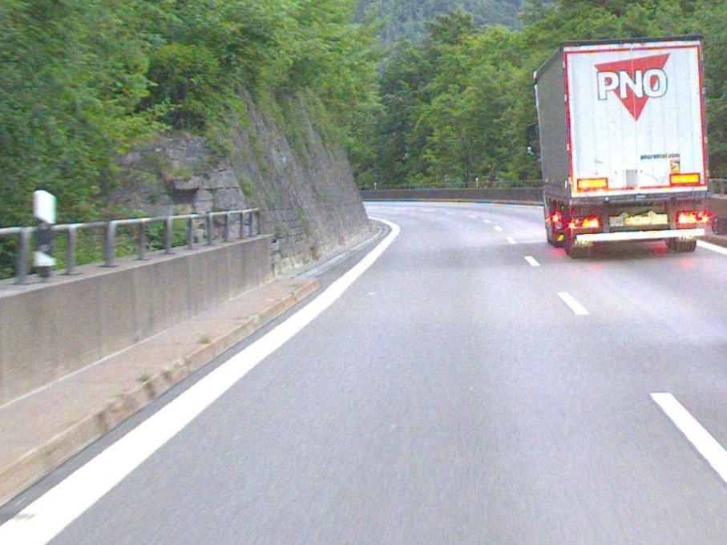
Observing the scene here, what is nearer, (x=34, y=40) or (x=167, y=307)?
(x=167, y=307)

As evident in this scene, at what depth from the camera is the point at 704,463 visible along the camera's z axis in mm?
14869

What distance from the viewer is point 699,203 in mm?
49100

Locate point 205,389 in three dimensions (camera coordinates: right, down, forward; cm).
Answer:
(-118, 87, 2063)

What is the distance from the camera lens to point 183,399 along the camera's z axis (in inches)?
778

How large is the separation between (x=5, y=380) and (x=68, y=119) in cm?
1887

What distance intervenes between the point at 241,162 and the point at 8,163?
14379 millimetres

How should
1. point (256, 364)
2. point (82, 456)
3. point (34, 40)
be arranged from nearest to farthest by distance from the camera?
point (82, 456), point (256, 364), point (34, 40)

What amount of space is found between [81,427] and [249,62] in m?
34.8

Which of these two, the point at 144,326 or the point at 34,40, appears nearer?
the point at 144,326

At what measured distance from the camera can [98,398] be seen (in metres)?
18.2

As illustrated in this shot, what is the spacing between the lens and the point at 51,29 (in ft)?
124

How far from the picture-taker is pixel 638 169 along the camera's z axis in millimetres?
48732

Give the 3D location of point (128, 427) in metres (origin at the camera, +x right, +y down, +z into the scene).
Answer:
(-1.46, 0.96, 17.20)

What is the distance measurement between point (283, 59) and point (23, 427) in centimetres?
4245

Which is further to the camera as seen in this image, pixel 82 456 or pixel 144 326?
pixel 144 326

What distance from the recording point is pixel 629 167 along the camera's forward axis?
1919 inches

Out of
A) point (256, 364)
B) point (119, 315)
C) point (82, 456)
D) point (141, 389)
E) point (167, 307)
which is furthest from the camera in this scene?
point (167, 307)

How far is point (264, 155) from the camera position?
5088 centimetres

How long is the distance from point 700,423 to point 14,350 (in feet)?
14.2

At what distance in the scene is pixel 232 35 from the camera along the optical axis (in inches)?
1977

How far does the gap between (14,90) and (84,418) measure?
63.5ft

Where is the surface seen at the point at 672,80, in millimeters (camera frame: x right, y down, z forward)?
(5497, -3390, 48657)
